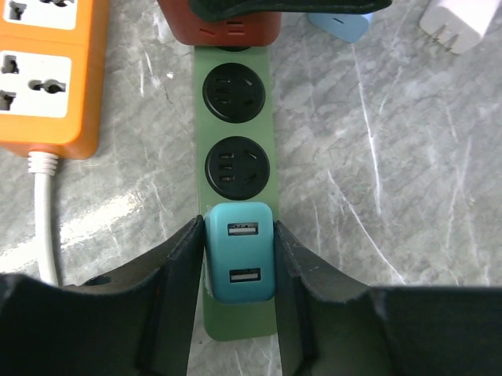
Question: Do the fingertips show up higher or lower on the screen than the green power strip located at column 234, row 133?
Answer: lower

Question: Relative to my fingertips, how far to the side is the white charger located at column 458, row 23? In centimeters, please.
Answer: right 16.4 centimeters

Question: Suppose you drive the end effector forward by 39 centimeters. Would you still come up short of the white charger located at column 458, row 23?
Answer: no

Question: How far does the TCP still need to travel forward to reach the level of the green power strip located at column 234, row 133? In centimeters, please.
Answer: 5.5 centimeters

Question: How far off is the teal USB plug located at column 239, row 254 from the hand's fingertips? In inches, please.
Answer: 0.9 inches

